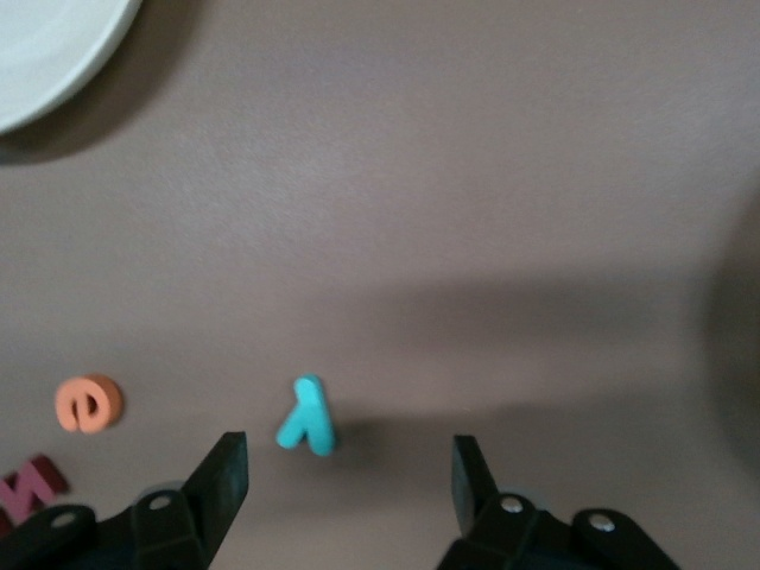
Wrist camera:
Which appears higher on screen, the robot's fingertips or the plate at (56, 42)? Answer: the plate at (56, 42)
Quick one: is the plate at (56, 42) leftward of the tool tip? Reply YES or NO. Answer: YES
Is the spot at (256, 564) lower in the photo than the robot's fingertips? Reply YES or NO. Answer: YES
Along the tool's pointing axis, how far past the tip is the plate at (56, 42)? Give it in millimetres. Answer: 39 mm
